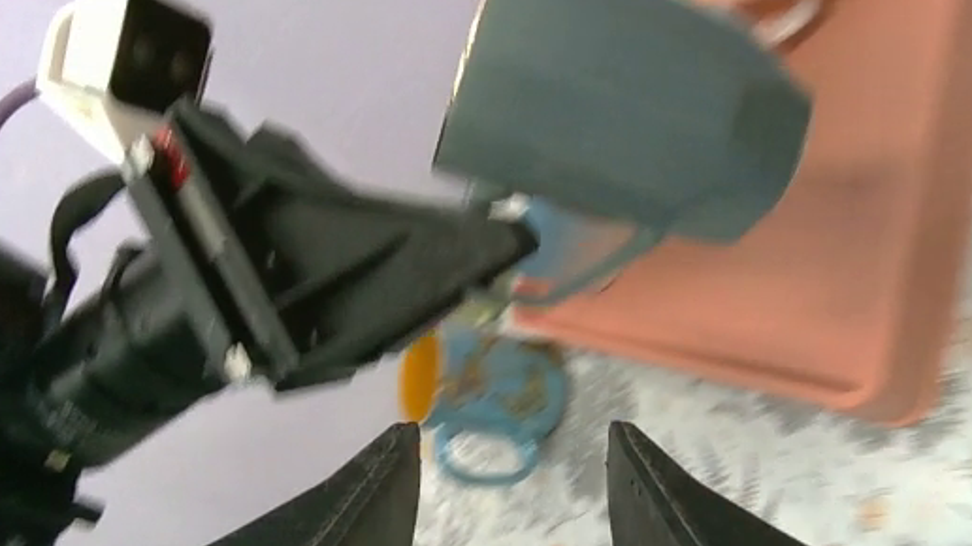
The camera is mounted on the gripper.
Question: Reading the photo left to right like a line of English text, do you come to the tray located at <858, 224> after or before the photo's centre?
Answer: after

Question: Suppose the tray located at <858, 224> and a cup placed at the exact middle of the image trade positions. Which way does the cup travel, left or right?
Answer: right

